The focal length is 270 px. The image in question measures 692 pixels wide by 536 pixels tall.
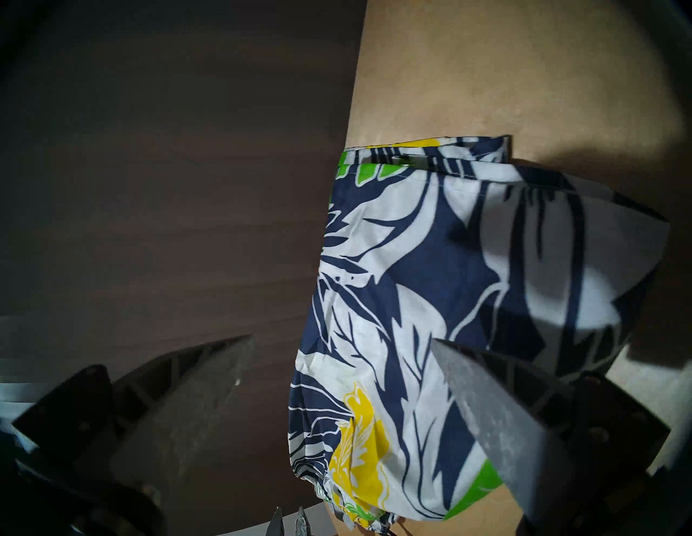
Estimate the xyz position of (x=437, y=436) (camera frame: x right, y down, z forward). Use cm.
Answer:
(5.4, 9.6, 13.8)

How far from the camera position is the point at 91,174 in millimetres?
554

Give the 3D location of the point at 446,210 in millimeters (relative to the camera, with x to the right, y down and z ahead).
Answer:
(63, -34, 154)

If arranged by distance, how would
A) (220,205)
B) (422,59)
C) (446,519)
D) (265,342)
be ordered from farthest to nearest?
(265,342), (220,205), (422,59), (446,519)

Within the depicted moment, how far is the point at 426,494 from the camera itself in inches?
5.36

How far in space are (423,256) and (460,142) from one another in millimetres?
74

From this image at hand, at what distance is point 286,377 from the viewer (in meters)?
1.470

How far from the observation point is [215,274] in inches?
35.57

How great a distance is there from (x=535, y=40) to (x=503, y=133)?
0.168ft

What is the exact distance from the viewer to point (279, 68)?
1.979ft

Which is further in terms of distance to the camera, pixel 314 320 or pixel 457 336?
pixel 314 320

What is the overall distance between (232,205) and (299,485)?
7.536ft

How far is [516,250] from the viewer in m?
0.109

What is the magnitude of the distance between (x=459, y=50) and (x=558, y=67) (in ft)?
0.219

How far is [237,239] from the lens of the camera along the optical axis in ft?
2.815

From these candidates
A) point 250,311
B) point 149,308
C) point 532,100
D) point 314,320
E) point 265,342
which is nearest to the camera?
point 532,100

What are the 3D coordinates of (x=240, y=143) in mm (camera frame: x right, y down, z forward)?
(-277, -334, 682)

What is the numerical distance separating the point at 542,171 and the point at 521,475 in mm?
119

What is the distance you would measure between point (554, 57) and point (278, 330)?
1.245 m

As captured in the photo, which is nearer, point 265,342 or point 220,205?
point 220,205

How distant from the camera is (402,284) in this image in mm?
182

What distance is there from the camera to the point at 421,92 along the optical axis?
0.570 ft
